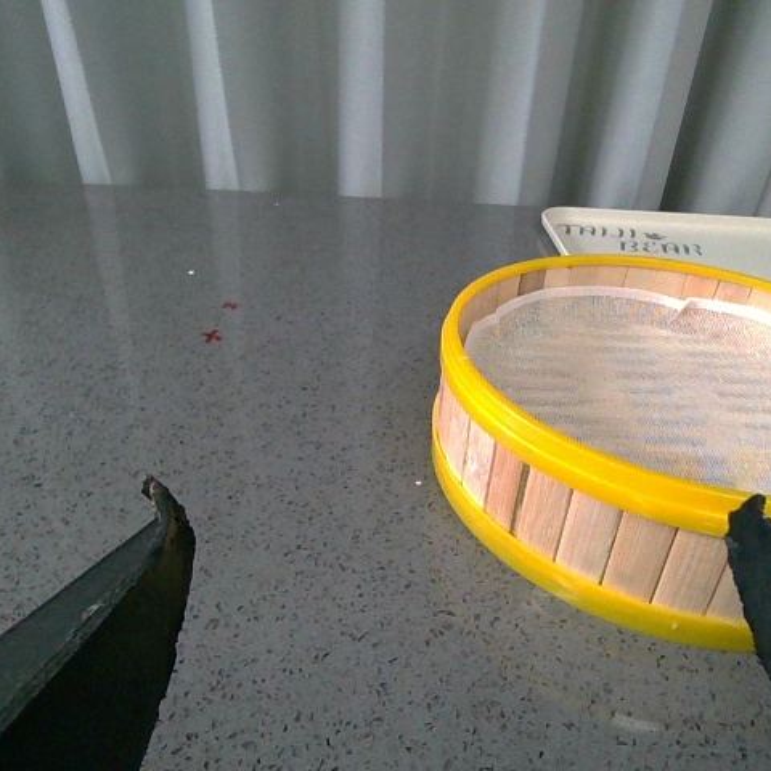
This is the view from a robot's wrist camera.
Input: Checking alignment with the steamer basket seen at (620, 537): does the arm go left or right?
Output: right
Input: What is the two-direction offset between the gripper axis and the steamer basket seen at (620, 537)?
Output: right 7cm, down 8cm
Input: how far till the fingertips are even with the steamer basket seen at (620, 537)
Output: 9cm
